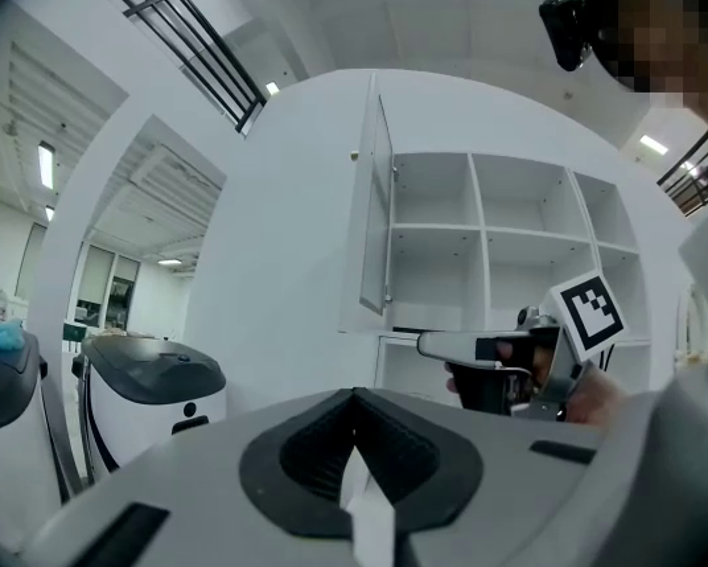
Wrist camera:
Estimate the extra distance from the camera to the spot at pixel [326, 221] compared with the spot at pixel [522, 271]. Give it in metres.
0.276 meters farther.
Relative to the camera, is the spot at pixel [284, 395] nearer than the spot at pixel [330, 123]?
yes
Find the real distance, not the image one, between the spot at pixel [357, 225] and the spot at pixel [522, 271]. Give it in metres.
About 0.748 meters apart.
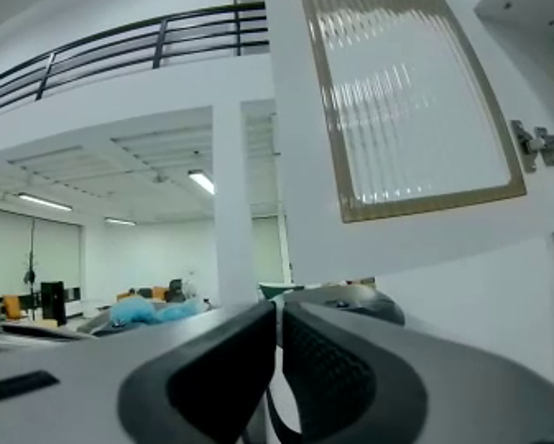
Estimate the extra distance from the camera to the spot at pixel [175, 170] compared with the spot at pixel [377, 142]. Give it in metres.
3.025 meters farther.
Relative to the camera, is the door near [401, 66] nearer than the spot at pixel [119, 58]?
yes
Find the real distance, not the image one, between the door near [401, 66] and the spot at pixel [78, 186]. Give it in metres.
About 4.655 meters apart.
